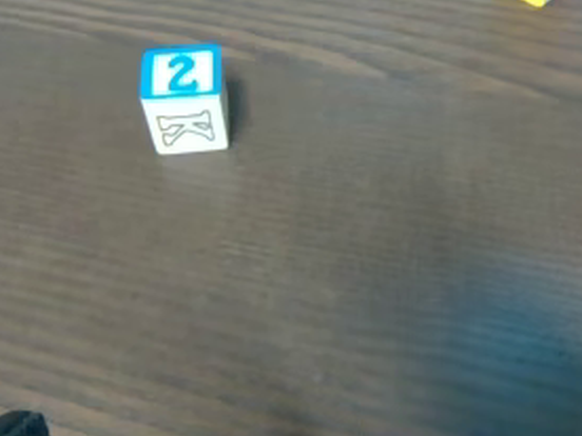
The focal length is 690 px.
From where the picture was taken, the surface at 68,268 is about 251mm away.
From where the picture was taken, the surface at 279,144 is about 282mm away.
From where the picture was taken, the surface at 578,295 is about 231mm away.
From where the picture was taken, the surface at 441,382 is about 216mm away.
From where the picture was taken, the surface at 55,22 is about 338mm away.
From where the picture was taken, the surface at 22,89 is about 310mm away.
